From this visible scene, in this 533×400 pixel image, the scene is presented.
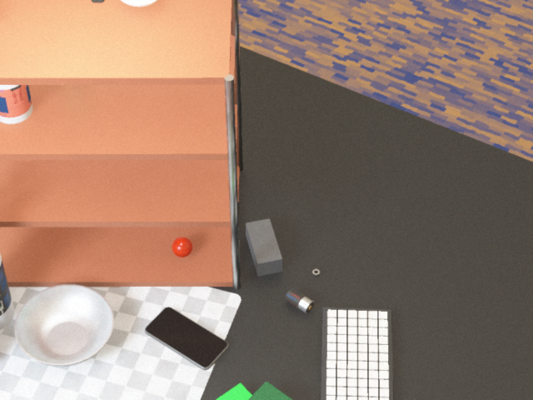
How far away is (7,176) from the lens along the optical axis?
245.4 cm

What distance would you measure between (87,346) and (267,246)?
1.299ft

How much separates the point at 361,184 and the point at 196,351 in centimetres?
52.9

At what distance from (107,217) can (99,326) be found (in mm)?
213

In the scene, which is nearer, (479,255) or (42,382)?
(42,382)

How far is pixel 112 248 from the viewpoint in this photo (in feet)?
8.422

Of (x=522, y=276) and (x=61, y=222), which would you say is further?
(x=522, y=276)

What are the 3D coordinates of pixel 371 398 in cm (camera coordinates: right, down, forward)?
(18.6, 35.3, 233.6)

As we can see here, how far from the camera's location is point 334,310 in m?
2.465

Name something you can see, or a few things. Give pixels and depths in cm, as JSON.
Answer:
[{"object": "ball", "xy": [181, 247], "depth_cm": 252.3}, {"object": "block", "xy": [263, 247], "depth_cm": 253.9}]

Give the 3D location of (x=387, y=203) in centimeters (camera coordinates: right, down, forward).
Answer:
(24.5, 0.8, 266.2)

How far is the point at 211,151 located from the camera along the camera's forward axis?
224.8 centimetres

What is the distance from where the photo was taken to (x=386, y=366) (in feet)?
7.813

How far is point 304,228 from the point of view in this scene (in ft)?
8.593

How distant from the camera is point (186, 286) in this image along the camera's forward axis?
2.522 m

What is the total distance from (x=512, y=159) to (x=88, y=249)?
0.896 meters

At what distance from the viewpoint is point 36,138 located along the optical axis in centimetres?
227.0

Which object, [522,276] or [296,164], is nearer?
[522,276]
